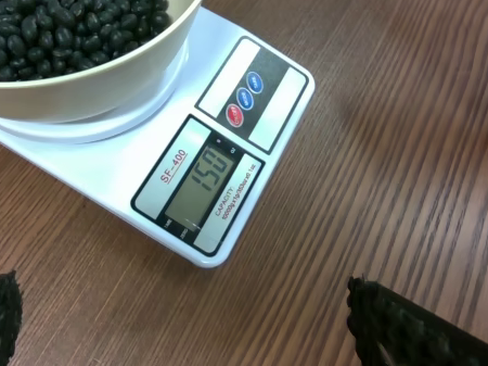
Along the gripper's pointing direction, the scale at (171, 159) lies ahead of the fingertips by 119 mm.
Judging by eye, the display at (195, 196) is 205 mm from the camera.
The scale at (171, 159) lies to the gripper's left.
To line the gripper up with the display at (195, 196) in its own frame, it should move 2 mm to the right and 31 mm down.
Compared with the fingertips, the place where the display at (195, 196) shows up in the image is higher.
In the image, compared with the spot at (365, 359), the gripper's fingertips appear higher.
